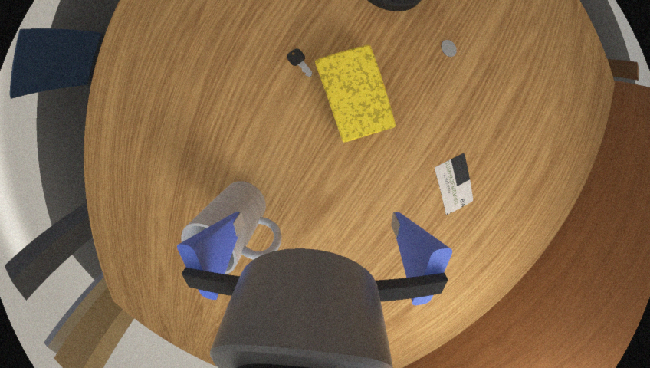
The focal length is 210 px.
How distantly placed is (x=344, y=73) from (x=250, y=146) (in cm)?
15.0

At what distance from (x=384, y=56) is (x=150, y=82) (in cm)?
34.4

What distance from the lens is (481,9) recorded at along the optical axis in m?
0.176

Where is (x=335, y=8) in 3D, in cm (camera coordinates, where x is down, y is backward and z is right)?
(-21.4, -19.9, 1.3)

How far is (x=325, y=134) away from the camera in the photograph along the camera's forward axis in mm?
259

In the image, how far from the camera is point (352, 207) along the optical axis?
0.294 m

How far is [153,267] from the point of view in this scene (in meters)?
0.374

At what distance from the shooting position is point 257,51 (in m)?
0.221

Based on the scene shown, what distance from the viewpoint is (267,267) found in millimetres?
67

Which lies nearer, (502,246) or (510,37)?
(510,37)

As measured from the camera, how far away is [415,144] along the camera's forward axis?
259 millimetres

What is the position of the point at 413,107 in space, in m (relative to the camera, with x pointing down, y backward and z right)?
(-0.096, -0.242, 0.111)

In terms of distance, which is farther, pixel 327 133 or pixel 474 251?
pixel 474 251

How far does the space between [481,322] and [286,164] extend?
2.203 feet

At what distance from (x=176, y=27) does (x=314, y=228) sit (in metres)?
0.374

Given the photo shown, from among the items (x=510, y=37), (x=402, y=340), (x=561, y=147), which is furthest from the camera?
(x=402, y=340)

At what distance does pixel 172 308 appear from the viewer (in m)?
0.438
